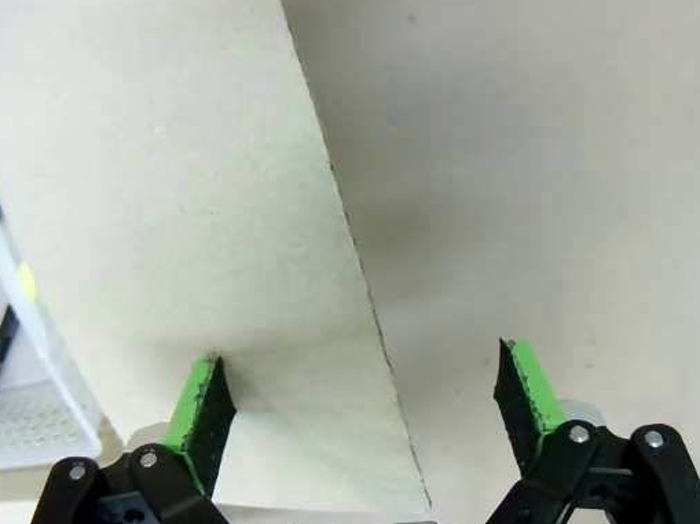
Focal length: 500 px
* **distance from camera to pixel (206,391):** 12cm
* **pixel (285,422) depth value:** 15cm
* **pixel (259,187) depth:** 12cm
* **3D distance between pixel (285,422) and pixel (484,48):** 20cm
